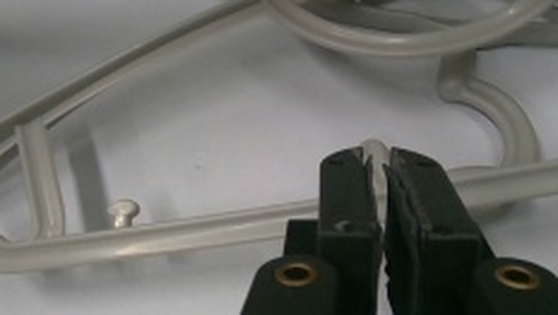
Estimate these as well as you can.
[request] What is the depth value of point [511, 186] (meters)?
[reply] approx. 0.153 m
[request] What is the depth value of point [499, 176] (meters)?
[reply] approx. 0.155 m
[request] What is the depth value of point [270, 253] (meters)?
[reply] approx. 0.183 m
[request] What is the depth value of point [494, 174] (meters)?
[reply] approx. 0.156 m
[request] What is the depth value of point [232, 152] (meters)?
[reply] approx. 0.210 m
